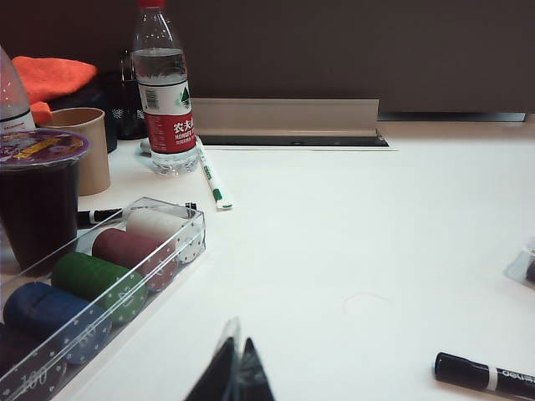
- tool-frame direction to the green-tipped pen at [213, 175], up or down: down
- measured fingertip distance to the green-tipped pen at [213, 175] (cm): 43.1
